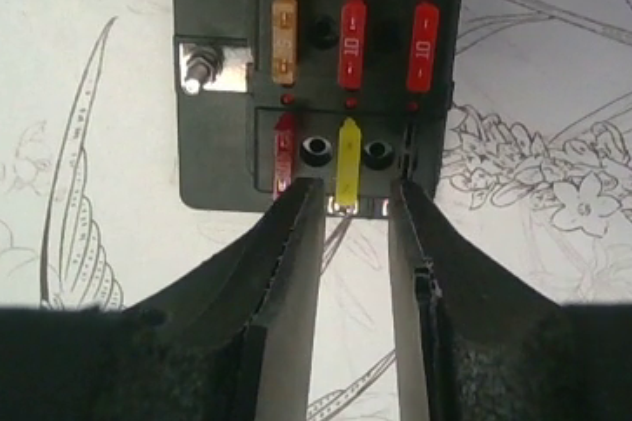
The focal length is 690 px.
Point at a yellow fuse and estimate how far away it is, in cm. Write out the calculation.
Pixel: (350, 133)
Opposite edges: (346, 206), (351, 119)
Apparent size = √((351 - 346)² + (206 - 119)²) = 87 px
Actual size ≈ 2.2 cm
Depth = focal length × actual size / apparent size = 690 × 2.2 / 87 = 17.4 cm
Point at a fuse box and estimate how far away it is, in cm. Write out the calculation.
Pixel: (319, 7)
Opposite edges: (174, 49), (452, 63)
Apparent size = √((452 - 174)² + (63 - 49)²) = 278 px
Actual size ≈ 7.0 cm
Depth = focal length × actual size / apparent size = 690 × 7.0 / 278 = 17.4 cm
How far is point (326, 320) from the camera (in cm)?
21.4
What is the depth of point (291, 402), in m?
0.097
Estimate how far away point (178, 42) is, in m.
0.174
